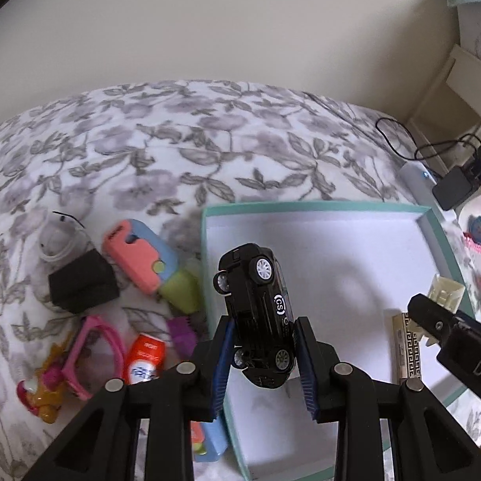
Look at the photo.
- Is a rightward sweep from the image centre the one that risks meeting the shallow white tray located at (354, 261)?
= yes
- Turning the picture 90 degrees clockwise into portrait, which half would hold the shallow white tray located at (354, 261), the top or bottom?
= bottom
